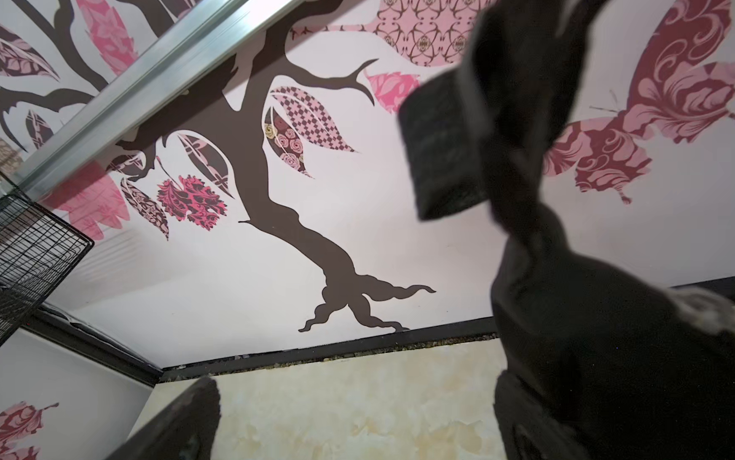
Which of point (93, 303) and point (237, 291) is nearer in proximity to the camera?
point (237, 291)

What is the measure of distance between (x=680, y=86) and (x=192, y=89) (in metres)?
0.432

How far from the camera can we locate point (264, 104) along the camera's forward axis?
270 millimetres

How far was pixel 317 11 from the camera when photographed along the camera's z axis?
22.2 cm

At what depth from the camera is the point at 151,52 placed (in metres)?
0.221

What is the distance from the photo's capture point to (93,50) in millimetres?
242

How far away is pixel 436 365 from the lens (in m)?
0.395

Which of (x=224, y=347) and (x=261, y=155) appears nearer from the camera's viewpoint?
(x=261, y=155)

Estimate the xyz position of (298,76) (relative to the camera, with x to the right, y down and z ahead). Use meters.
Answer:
(-0.063, -0.129, 0.253)

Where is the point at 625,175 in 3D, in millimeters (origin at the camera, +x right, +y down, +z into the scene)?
(263, -52, 300)

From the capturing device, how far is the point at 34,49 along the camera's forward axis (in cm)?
24.2

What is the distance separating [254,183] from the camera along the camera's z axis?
328 mm

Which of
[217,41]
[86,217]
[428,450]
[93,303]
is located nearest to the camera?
[217,41]

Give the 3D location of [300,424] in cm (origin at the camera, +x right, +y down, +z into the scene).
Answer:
(-10.1, 27.0, 42.0)

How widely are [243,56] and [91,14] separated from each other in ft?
0.408

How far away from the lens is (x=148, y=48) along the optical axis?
22.2 cm

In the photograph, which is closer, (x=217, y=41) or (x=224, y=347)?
(x=217, y=41)

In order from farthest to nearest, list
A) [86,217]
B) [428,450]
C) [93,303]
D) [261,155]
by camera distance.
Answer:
1. [93,303]
2. [86,217]
3. [428,450]
4. [261,155]

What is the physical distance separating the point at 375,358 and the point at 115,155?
418mm

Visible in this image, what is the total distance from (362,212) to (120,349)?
654 mm

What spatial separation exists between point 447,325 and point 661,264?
0.874 ft

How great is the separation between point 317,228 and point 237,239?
11.8 cm

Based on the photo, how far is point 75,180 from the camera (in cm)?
33.6
